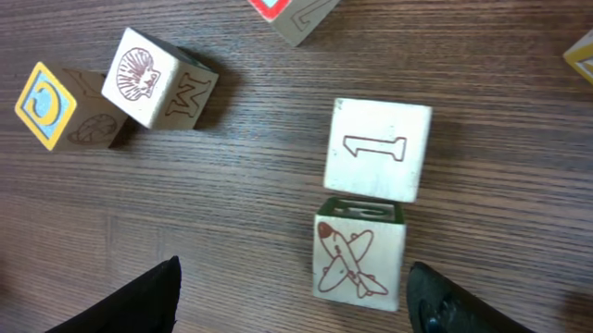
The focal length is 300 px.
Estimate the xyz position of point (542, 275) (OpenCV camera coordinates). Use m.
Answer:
(0.093, 0.041, 0.111)

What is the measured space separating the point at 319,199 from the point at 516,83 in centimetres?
8.6

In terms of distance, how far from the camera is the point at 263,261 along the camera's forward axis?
0.144m

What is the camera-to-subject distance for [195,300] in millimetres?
158

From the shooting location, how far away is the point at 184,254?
157 mm

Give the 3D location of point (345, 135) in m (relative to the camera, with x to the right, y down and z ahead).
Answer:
(0.016, -0.010, 0.097)

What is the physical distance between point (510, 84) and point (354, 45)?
0.059 m

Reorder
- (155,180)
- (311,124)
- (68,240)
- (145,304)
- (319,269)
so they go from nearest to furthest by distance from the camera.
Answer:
(145,304) → (319,269) → (311,124) → (155,180) → (68,240)

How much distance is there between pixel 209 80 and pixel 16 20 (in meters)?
0.139

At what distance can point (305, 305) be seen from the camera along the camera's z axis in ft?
0.460

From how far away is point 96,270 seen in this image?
0.176 metres

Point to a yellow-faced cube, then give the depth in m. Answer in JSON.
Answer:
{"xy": [51, 105], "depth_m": 0.131}

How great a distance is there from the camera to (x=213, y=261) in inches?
5.99

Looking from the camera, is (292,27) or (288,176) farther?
(288,176)

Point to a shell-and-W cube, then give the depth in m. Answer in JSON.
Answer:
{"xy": [158, 79], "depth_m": 0.115}

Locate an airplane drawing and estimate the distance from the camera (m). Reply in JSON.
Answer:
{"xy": [348, 255], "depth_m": 0.099}

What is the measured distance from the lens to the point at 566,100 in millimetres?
103

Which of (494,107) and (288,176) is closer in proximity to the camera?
(494,107)

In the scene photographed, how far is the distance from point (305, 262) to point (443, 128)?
0.082 m

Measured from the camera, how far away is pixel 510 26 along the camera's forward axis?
4.17 inches
